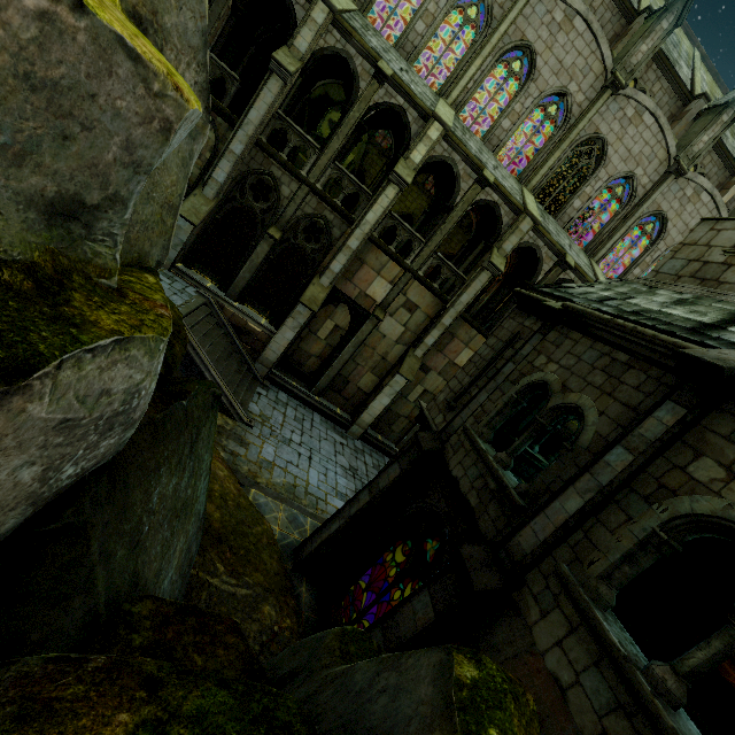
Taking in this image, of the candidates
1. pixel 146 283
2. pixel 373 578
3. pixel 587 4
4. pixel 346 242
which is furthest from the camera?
pixel 587 4

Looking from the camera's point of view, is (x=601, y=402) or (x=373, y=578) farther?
(x=373, y=578)

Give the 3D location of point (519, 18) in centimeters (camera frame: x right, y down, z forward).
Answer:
(716, -1641, 1730)

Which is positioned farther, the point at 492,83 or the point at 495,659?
the point at 492,83

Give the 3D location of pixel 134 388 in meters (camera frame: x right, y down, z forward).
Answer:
(-1.50, 0.14, 2.37)

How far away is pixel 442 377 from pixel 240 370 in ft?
34.7

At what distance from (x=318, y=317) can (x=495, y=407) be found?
39.2 ft

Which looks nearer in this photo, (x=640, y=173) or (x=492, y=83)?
(x=640, y=173)

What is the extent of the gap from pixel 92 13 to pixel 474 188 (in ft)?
58.2

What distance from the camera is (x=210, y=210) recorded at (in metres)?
15.5

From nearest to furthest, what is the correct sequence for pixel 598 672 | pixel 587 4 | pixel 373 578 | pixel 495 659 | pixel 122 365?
pixel 122 365
pixel 598 672
pixel 495 659
pixel 373 578
pixel 587 4

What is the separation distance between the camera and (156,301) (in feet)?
9.02

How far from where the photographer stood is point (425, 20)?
55.7 feet

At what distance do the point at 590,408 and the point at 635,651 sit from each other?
334 cm

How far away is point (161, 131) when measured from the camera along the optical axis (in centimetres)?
218

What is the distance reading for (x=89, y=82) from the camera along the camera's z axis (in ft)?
5.80

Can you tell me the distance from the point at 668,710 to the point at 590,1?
30009 millimetres

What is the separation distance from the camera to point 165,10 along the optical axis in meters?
2.64

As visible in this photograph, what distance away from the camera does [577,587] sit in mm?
4691

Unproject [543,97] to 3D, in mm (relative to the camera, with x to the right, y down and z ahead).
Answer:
(8979, -13776, 18719)

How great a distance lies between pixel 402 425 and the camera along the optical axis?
21.2 m

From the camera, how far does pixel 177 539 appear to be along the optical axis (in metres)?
4.89

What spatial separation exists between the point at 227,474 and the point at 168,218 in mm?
9000
